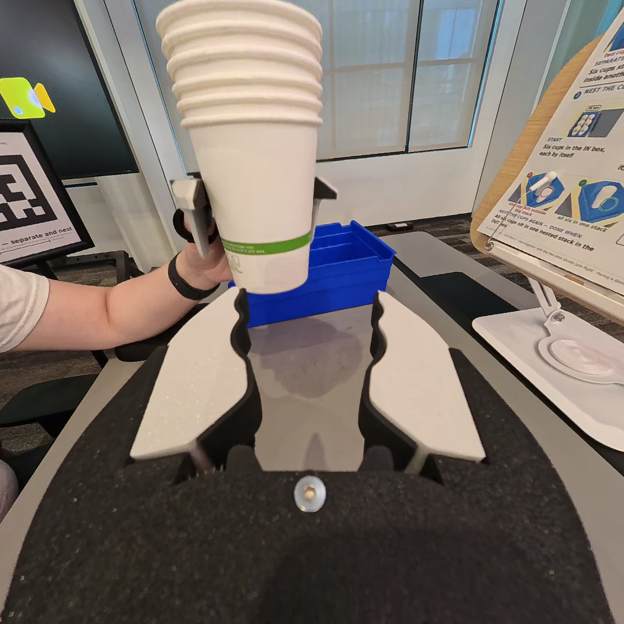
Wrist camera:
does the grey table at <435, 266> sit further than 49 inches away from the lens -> no
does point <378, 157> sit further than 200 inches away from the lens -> no
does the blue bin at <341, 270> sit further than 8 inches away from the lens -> yes
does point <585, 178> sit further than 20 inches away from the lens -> no
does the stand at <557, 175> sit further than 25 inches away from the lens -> no
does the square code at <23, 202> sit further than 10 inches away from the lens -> yes
